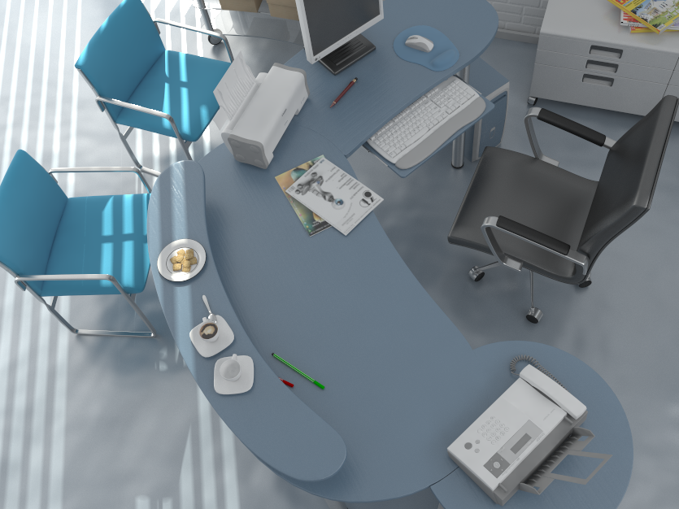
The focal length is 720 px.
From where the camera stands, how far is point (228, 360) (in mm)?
2103

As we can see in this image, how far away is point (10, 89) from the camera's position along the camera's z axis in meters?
4.15

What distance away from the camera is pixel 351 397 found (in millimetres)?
2208

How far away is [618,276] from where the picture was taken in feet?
10.3

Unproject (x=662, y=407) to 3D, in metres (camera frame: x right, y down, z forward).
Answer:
(1.29, 0.61, 2.84)

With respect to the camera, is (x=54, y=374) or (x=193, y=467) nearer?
(x=193, y=467)

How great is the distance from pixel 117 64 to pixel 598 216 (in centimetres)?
223

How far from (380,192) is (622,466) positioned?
6.09ft

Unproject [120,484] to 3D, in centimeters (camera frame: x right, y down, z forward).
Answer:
(-88, 93, 292)

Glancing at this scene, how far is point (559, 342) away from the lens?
9.92ft

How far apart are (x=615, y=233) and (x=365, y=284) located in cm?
85

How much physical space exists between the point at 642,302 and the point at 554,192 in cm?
65

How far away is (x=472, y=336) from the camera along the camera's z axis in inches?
121

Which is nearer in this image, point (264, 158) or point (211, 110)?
point (264, 158)

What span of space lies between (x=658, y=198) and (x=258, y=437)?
7.52 ft

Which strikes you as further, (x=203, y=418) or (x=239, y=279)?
(x=203, y=418)

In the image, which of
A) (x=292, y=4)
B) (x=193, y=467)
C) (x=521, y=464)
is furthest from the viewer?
(x=292, y=4)

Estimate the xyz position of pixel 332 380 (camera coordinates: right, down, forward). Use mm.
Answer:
(-23, 392, 2243)

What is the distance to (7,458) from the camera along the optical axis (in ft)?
9.93

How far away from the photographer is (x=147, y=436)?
9.88 feet

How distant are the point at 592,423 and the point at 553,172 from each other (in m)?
1.21

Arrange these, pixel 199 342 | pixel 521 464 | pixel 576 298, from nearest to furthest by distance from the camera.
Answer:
1. pixel 521 464
2. pixel 199 342
3. pixel 576 298

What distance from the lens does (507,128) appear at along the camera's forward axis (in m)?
3.64
